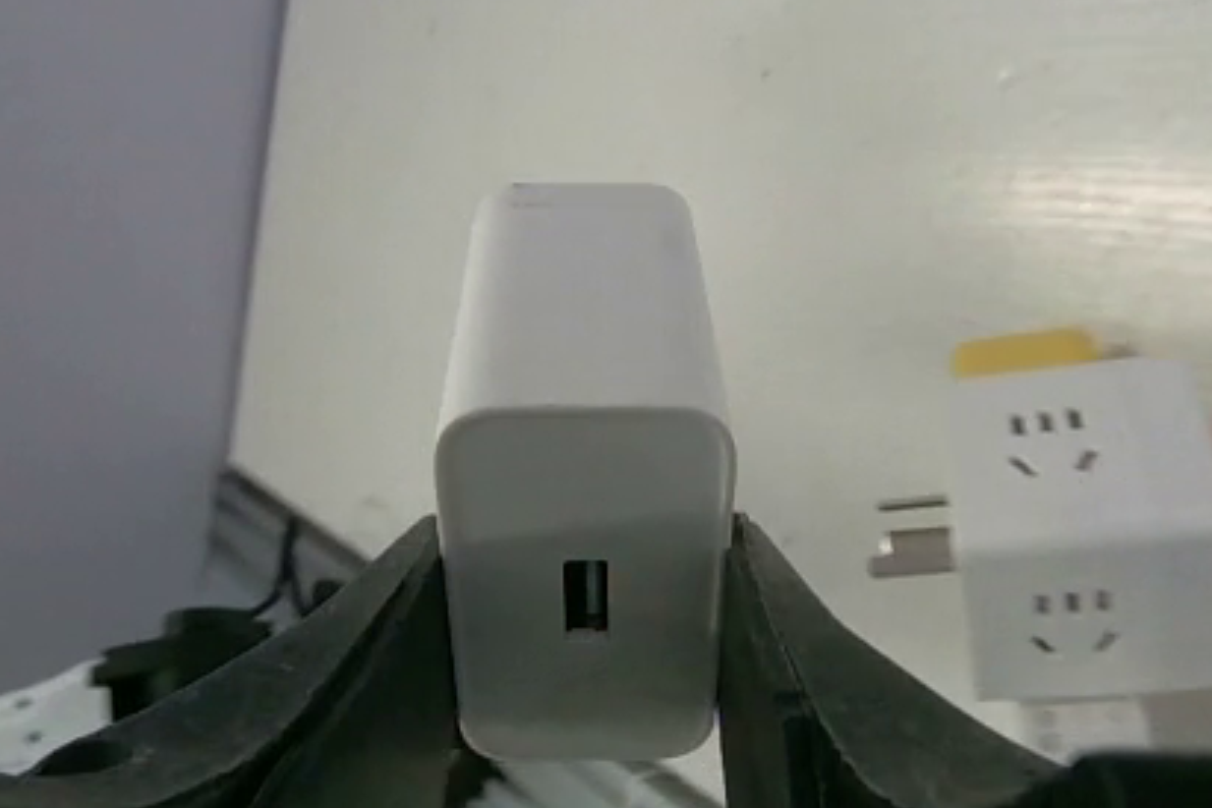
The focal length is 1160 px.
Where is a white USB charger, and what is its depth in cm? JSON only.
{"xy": [585, 443], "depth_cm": 11.8}
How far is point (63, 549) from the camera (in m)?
0.82
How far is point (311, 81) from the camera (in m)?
0.79
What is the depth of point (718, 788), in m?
0.45
